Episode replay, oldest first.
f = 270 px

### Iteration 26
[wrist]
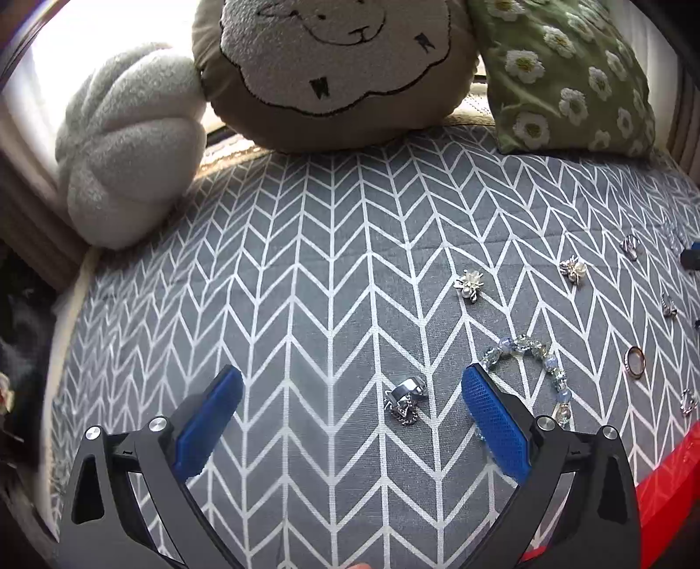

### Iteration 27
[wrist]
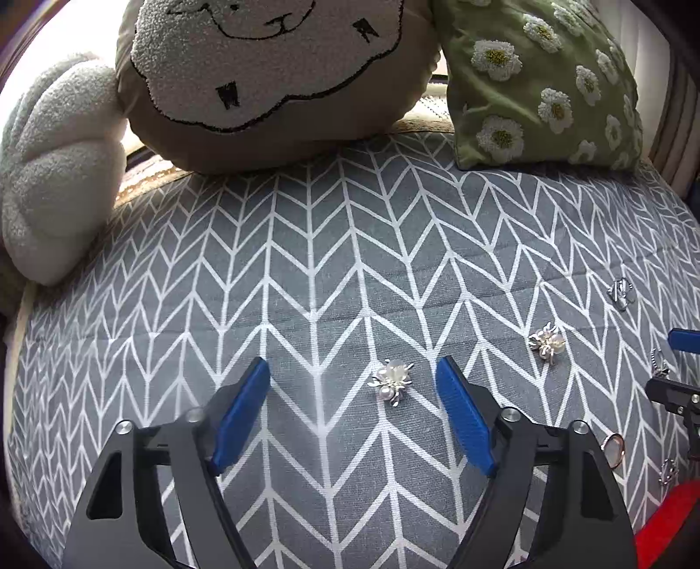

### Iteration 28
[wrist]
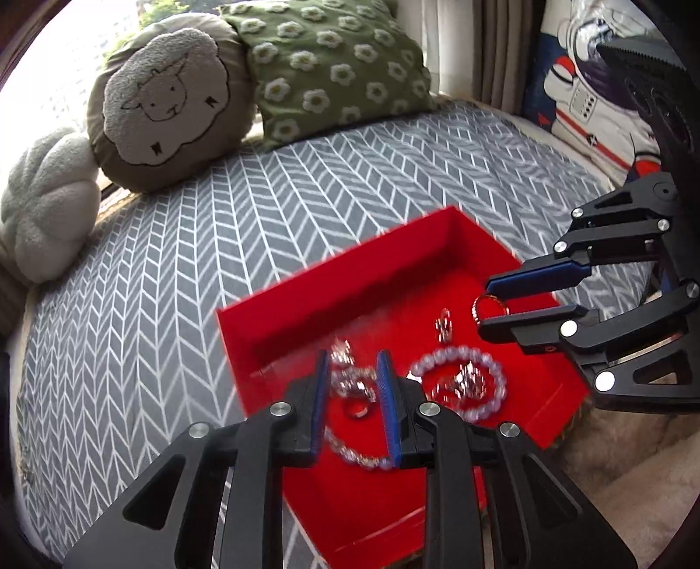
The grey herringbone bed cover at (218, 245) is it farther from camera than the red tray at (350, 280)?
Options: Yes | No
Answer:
Yes
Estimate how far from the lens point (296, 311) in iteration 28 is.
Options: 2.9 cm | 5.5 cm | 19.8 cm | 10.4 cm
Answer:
19.8 cm
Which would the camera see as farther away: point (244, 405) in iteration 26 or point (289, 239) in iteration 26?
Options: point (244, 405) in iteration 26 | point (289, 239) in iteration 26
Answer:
point (289, 239) in iteration 26
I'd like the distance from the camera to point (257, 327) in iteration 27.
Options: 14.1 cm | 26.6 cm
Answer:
14.1 cm
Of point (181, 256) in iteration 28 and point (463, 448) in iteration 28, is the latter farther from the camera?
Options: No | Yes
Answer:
No
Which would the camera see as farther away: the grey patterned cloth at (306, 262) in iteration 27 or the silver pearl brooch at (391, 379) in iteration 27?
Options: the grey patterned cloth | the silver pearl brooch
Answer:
the grey patterned cloth
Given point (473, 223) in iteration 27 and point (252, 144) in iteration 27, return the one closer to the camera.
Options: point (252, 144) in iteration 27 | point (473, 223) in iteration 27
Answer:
point (473, 223) in iteration 27
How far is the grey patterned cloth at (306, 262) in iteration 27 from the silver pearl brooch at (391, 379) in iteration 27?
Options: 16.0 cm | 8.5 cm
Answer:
8.5 cm
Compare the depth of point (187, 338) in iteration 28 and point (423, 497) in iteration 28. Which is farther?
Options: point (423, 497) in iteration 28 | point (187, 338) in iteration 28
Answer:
point (187, 338) in iteration 28
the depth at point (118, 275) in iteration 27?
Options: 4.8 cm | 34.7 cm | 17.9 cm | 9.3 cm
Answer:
17.9 cm
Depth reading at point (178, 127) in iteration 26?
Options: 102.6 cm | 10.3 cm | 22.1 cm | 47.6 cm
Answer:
22.1 cm
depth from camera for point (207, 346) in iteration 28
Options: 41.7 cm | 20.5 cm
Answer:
20.5 cm
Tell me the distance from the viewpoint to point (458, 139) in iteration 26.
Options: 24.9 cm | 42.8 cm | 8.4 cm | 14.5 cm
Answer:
24.9 cm
